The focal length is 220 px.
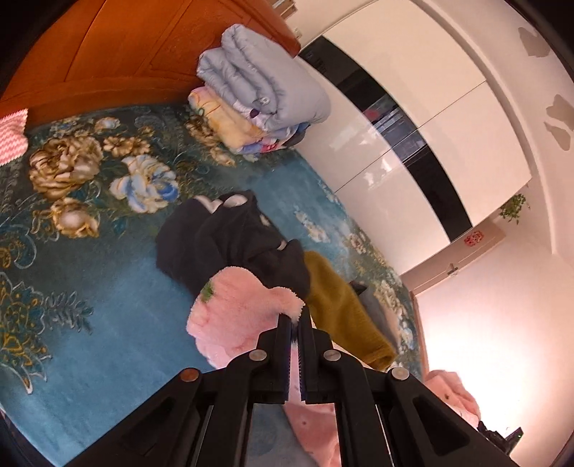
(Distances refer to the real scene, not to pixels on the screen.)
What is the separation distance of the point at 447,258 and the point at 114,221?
335.2 cm

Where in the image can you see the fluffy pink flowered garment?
(239, 316)

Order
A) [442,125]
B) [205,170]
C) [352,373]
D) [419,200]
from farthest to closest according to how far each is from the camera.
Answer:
[419,200], [442,125], [205,170], [352,373]

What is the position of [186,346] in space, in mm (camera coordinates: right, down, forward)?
(-188, 170, 344)

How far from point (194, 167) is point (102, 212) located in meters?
0.350

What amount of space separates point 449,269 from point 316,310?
2749 millimetres

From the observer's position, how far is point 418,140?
52.13 inches

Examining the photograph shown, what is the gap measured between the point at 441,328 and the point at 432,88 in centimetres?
238.0

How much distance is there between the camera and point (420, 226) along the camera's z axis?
65.86 inches

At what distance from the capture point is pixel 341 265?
98.5 centimetres

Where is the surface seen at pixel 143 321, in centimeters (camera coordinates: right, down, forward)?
(-25.3, 11.9, 30.9)

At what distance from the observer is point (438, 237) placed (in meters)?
1.675

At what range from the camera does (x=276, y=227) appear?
76.9 cm

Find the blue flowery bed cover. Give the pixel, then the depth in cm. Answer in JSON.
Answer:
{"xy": [108, 316], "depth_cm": 26.1}

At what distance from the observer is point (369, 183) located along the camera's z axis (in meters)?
1.607

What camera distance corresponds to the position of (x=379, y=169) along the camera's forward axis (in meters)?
1.528

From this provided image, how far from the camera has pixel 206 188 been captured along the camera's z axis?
613 mm

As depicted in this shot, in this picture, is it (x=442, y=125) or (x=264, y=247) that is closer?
(x=264, y=247)

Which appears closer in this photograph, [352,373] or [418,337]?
[352,373]
